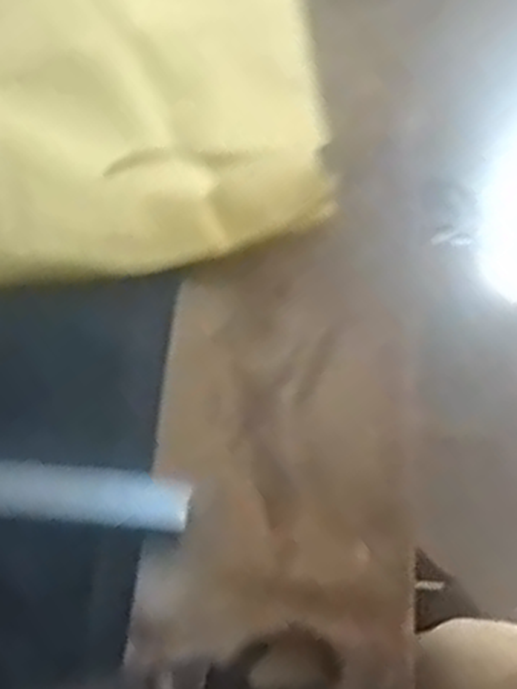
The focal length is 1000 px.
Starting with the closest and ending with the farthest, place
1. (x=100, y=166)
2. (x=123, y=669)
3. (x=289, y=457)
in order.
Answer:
(x=123, y=669), (x=289, y=457), (x=100, y=166)

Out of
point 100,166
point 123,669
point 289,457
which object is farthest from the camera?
point 100,166

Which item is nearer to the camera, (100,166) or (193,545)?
(193,545)

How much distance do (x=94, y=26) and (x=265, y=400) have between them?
337mm

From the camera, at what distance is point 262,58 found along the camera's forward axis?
0.78 metres

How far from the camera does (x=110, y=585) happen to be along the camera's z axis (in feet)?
2.01

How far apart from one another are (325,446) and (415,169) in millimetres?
1230

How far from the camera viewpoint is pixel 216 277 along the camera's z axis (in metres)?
0.71

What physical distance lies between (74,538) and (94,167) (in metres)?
0.27

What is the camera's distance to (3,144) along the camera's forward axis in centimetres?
72.4

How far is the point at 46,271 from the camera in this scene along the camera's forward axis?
2.269ft

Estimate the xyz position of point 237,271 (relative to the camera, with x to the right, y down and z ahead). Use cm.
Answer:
(-1.5, -5.2, 71.3)

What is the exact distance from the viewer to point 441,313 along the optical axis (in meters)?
1.81

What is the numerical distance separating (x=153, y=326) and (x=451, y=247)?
1.21 metres

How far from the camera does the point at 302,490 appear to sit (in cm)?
65.0

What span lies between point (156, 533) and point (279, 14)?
422mm

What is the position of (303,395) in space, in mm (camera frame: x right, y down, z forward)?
(29, 34, 676)

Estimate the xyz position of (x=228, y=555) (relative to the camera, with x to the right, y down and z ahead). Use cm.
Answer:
(-1.9, 12.9, 62.6)

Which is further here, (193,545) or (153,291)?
(153,291)

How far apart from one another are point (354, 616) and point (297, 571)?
42 millimetres

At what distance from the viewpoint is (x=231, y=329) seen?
2.288 feet

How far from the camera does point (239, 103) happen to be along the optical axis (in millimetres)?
758
